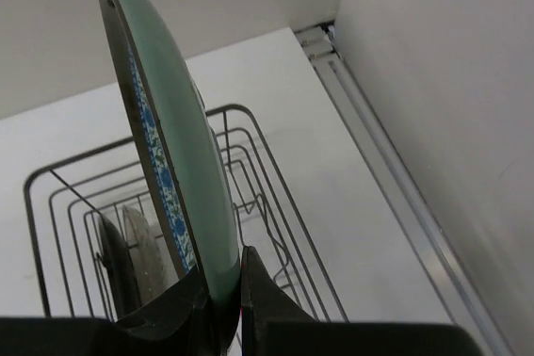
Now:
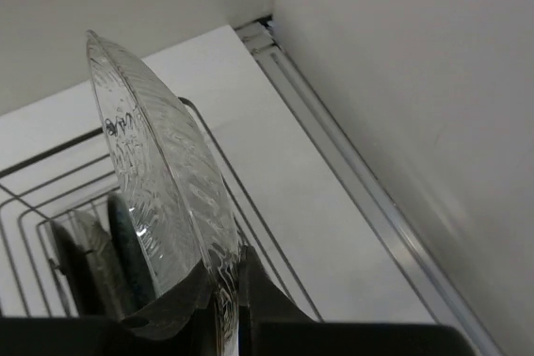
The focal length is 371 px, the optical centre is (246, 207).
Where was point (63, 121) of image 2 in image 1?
[117, 114]
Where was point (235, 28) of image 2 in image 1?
[296, 31]
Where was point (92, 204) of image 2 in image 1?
[138, 199]
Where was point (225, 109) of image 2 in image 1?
[278, 116]
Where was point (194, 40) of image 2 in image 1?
[252, 41]
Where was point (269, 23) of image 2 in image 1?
[330, 28]
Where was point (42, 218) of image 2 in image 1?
[90, 208]
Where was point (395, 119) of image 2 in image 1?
[457, 143]
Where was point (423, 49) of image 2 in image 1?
[501, 76]
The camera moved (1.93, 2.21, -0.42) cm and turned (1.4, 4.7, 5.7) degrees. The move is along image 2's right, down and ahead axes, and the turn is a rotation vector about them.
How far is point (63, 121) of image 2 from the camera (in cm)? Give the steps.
In image 1: (117, 114)
Lens distortion: small
Without the rotation = (117, 114) rotated by (-1.4, -4.7, -5.7) degrees = (74, 136)
Parallax in y = 136 - 121 = 15 px
Pixels from centre = 136 - 207 = -71 px
Depth = (focal length * move down - pixels from centre * move ahead) / parallax = (371 * 2.21 - (-71) * (-0.42)) / 15 = (819.91 - 29.82) / 15 = 790.09 / 15 = 52.7 cm
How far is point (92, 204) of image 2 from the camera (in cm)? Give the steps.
In image 1: (138, 199)
Lens distortion: small
Without the rotation = (138, 199) rotated by (-1.4, -4.7, -5.7) degrees = (104, 221)
Parallax in y = 221 - 204 = 17 px
Pixels from centre = 221 - 207 = 14 px
Depth = (focal length * move down - pixels from centre * move ahead) / parallax = (371 * 2.21 - 14 * (-0.42)) / 17 = (819.91 - (-5.88)) / 17 = 825.79 / 17 = 48.6 cm
